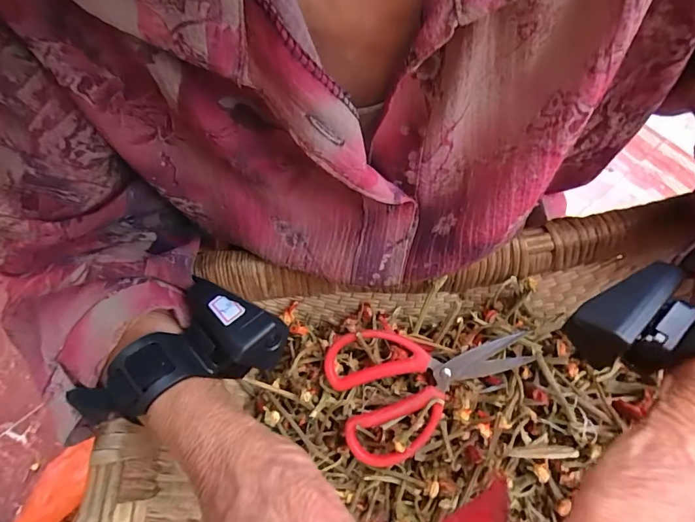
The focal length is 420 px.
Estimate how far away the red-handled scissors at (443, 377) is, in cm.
29.3
